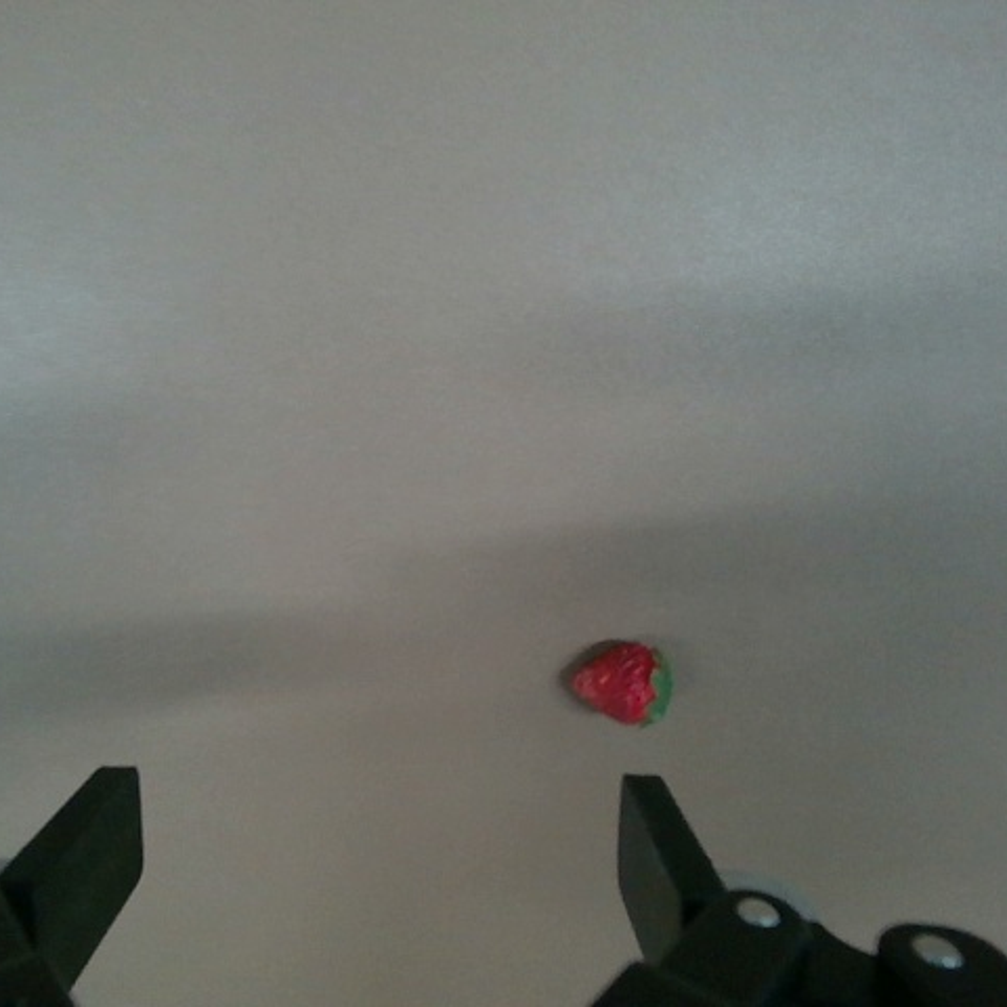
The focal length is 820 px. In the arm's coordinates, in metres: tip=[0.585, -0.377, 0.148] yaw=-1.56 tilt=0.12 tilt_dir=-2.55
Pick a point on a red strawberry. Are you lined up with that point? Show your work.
Red strawberry: at (624, 680)
Spot straight below the gripper: (379, 600)
Gap right in the picture: about 0.091 m
Gap up in the picture: about -0.028 m
Picture right, in the arm's axes = (cos(yaw), sin(yaw)) = (cos(-1.56), sin(-1.56)) = (0.011, -1.000)
Picture up, in the arm's axes = (-sin(yaw), cos(yaw)) = (1.000, 0.011)
Move = gap right * picture right + gap up * picture up = 0.091 * (0.011, -1.000) + (-0.028) * (1.000, 0.011) = (-0.027, -0.091) m
Target = tip + move = (0.585, -0.377) + (-0.027, -0.091) = (0.558, -0.468) m
Length of the move = sqrt((-0.027)^2 + (-0.091)^2) = 0.095 m
Lined up (within 0.02 m)? 0.095 >= 0.02, so no
